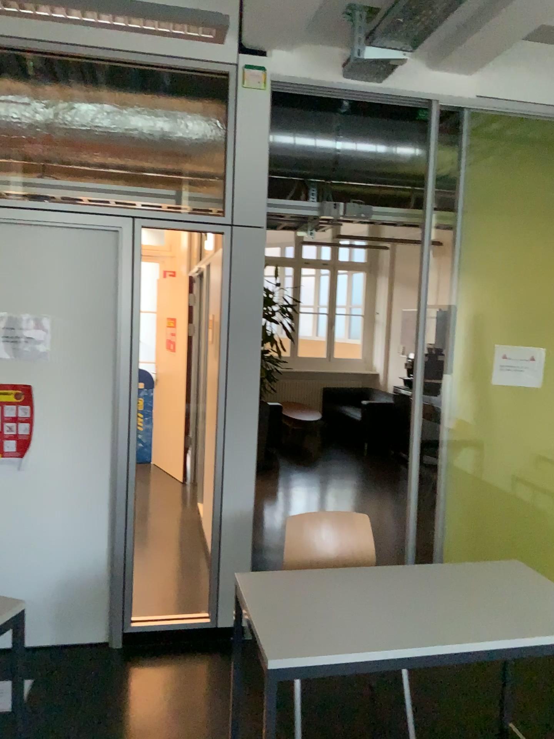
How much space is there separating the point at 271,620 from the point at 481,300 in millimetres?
2239

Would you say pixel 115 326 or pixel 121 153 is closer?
pixel 115 326

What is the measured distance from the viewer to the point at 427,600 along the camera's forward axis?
2133mm

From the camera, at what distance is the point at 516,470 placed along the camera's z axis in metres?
3.58

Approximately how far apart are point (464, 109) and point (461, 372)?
4.69 ft

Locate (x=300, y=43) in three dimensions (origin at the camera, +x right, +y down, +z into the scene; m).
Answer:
(0.12, -1.56, 3.02)

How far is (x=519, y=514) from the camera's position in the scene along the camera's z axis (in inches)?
142

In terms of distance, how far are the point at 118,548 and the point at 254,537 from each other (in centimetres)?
114

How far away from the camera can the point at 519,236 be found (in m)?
3.47

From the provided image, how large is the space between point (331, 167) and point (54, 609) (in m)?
2.82

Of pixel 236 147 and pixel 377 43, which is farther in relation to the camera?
pixel 236 147

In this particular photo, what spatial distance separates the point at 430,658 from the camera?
1.82m

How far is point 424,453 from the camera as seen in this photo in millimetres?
3414

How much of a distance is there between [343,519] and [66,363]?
1.52 metres

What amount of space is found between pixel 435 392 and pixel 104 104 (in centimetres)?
233

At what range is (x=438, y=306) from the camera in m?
3.40

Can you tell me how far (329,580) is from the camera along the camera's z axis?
88.0 inches

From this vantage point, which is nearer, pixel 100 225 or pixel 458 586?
pixel 458 586

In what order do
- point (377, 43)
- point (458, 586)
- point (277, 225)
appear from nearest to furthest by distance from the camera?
point (458, 586)
point (377, 43)
point (277, 225)

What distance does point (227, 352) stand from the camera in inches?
124

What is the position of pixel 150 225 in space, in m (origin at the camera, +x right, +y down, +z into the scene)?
(-0.62, -0.67, 3.04)

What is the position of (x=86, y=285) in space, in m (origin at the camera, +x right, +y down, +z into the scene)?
(-0.92, -0.37, 3.00)

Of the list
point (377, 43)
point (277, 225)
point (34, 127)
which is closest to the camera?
point (377, 43)
